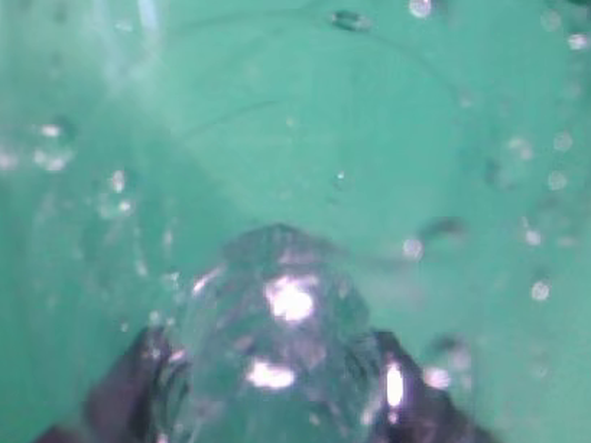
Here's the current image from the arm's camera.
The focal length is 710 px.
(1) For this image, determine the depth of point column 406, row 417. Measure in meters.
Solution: about 0.091 m
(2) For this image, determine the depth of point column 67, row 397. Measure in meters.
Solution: about 0.234 m
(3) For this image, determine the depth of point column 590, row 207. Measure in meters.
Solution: about 0.289 m
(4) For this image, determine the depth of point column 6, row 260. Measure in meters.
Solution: about 0.281 m
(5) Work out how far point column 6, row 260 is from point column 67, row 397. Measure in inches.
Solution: about 3.0 in
